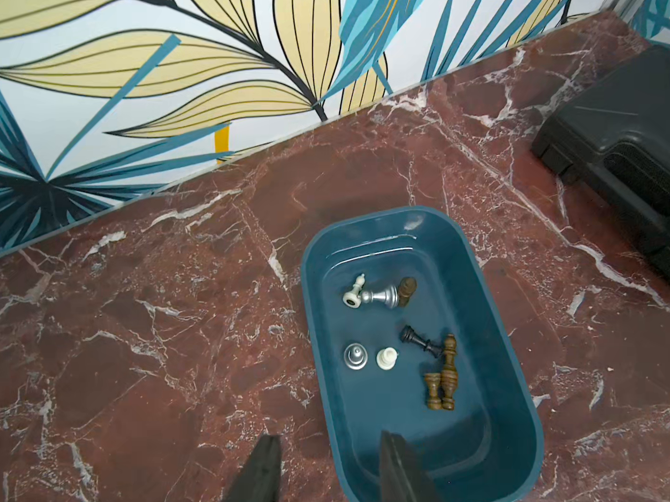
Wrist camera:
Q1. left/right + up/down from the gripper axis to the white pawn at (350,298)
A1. 2.3 cm to the right; 9.6 cm down.

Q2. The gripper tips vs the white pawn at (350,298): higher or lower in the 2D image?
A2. Lower.

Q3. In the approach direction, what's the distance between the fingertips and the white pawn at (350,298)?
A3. 22.8 cm.

